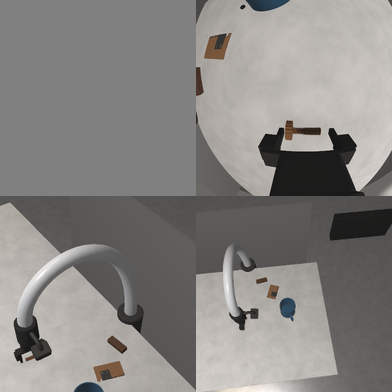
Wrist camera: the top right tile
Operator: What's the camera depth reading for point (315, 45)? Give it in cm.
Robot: about 11.1cm
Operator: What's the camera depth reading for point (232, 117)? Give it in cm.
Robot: about 14.7cm
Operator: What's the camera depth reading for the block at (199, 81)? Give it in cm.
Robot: about 13.0cm
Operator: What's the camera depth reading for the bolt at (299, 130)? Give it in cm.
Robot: about 12.2cm
